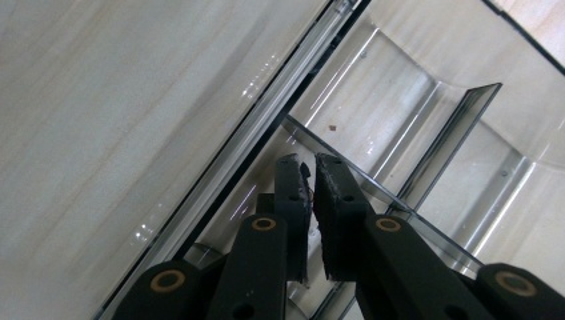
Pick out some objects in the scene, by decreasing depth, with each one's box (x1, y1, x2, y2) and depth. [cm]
- open drawer: [103, 0, 565, 319], 13.5 cm
- clear plastic drawer organizer: [196, 21, 525, 317], 13.2 cm

